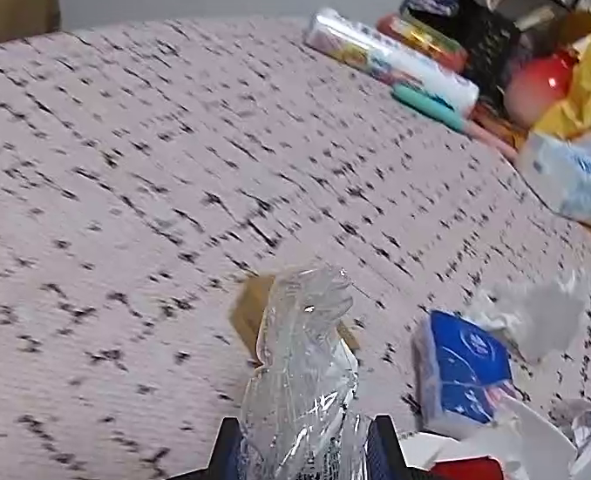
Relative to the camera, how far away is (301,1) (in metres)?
1.14

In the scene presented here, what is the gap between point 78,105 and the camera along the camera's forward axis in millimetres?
317

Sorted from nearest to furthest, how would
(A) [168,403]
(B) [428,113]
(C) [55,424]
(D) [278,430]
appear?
(D) [278,430] < (C) [55,424] < (A) [168,403] < (B) [428,113]

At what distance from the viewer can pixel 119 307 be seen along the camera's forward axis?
215 mm

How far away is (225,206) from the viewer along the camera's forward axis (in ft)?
0.97

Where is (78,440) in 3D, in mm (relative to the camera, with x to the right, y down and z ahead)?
(-75, 67, 165)

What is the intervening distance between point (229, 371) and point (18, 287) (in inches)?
3.76

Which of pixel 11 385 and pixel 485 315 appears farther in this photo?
pixel 485 315

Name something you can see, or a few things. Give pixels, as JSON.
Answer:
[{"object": "crushed clear bottle", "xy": [303, 385]}]

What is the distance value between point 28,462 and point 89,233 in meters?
0.12

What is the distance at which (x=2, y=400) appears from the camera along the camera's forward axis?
16.2 centimetres

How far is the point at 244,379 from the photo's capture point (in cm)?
21.4

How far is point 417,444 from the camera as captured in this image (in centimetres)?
19.5

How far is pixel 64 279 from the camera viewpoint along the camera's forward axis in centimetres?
21.4

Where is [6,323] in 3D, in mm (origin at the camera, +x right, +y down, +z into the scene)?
(-112, 30, 185)

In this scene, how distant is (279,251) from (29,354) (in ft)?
0.47

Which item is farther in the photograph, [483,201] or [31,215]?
[483,201]

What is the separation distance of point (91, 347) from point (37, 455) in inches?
2.03
